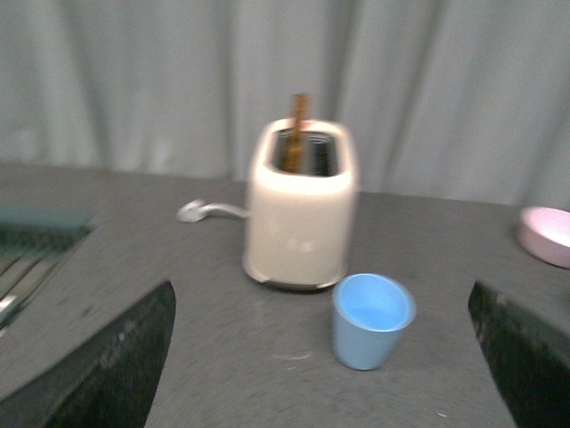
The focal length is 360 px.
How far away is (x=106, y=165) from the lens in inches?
28.06

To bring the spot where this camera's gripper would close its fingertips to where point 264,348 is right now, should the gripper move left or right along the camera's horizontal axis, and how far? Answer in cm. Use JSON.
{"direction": "left", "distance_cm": 3.3}

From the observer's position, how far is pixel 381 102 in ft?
1.903

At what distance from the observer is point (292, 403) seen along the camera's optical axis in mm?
344

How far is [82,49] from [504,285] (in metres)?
0.761

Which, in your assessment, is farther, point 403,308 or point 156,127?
point 156,127

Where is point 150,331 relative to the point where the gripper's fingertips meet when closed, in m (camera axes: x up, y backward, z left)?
(-0.009, 0.016, 0.043)

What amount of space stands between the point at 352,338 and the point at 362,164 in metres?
0.361

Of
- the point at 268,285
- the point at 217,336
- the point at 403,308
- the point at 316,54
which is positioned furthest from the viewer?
the point at 316,54

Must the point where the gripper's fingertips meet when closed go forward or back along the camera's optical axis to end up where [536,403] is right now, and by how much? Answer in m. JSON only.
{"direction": "back", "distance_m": 0.025}

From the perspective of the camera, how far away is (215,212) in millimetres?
576

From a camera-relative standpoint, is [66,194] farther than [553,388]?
Yes

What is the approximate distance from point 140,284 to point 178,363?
134 mm

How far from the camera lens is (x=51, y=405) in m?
0.057

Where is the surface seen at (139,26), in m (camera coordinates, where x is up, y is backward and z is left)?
(0.317, -0.580, 0.239)

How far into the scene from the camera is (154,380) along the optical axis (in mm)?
102

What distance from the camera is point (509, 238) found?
1.838ft

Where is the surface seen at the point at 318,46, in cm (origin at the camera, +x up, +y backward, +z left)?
(29.1, -59.9, -5.7)

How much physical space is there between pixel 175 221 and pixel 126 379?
50.9 cm

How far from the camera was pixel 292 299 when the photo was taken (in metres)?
0.437

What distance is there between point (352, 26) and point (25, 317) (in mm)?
602

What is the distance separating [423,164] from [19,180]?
71.2 centimetres

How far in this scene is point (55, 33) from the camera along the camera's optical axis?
1.848ft

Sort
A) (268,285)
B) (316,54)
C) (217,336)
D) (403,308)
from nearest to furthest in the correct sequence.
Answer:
(403,308) → (217,336) → (268,285) → (316,54)

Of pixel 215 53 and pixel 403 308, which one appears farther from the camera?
pixel 215 53

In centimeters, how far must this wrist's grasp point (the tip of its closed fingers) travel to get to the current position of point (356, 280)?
30.4

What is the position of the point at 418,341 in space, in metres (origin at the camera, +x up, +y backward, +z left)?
(-0.137, -0.398, -0.150)
